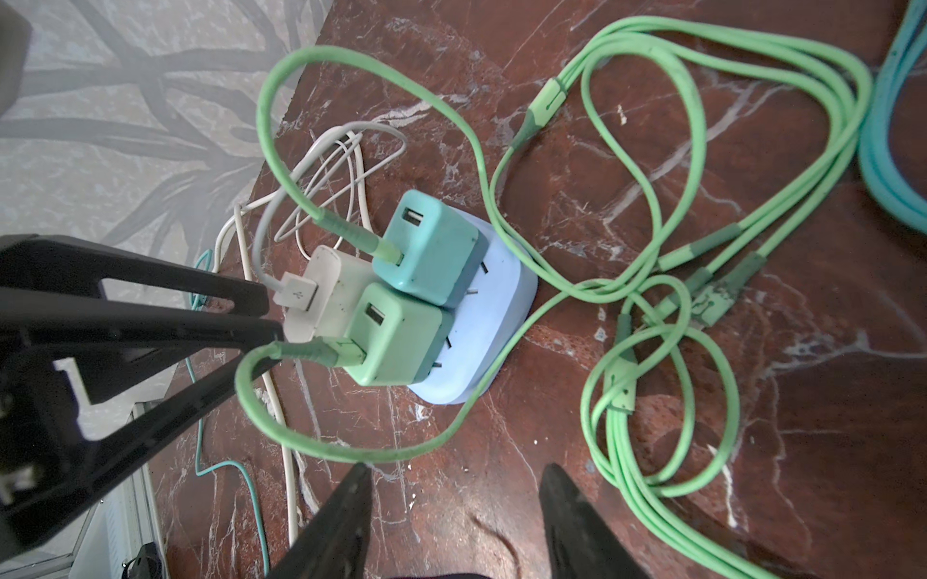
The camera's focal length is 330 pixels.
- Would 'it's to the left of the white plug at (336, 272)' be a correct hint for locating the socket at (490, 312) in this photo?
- no
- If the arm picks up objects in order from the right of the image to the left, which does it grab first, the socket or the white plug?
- the socket
